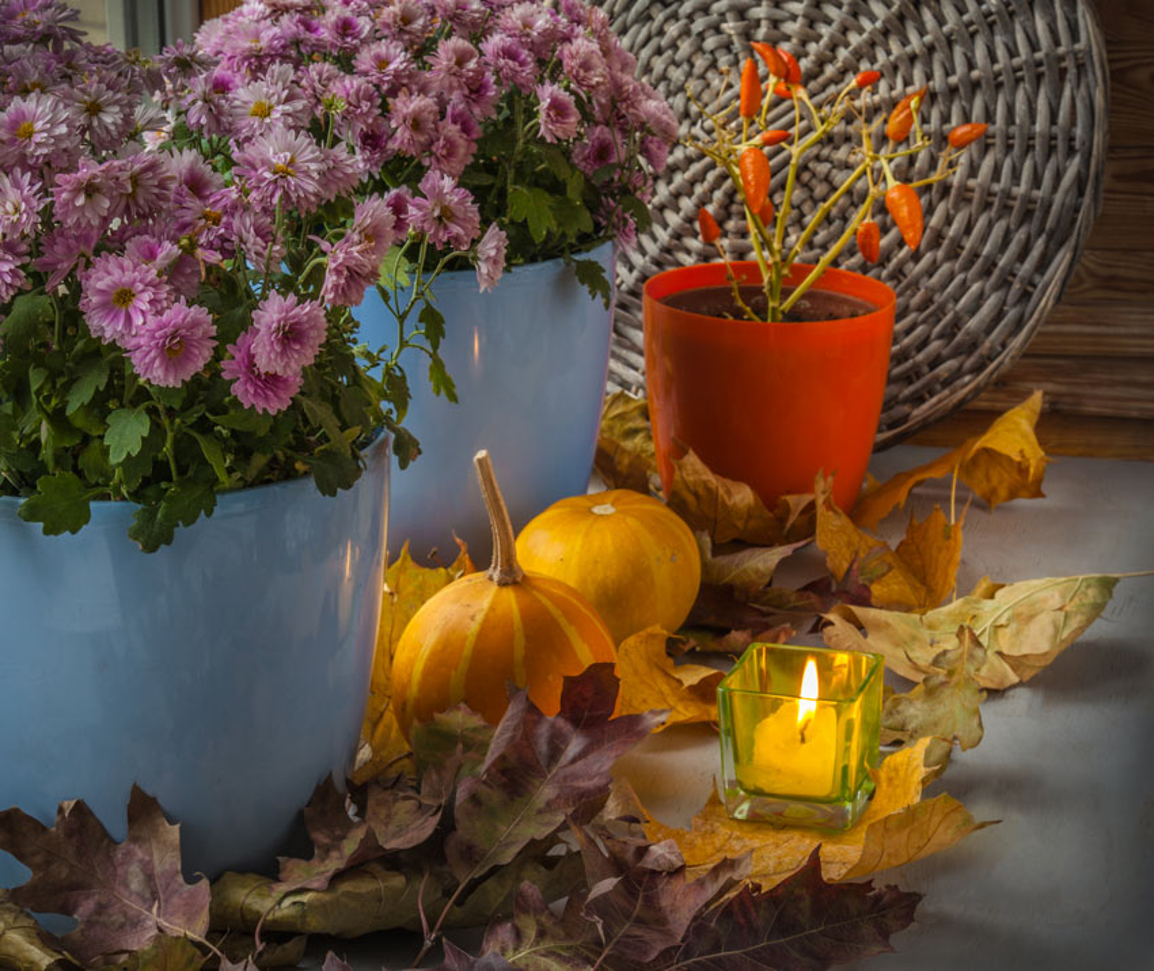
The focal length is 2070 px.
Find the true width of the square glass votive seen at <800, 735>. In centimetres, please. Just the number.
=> 6.2
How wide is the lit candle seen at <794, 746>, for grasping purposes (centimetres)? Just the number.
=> 3.4
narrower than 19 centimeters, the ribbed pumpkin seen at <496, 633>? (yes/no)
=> Yes
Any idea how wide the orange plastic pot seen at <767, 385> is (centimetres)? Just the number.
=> 12.0
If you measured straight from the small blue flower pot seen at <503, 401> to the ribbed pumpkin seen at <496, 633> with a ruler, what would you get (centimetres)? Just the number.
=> 16.6
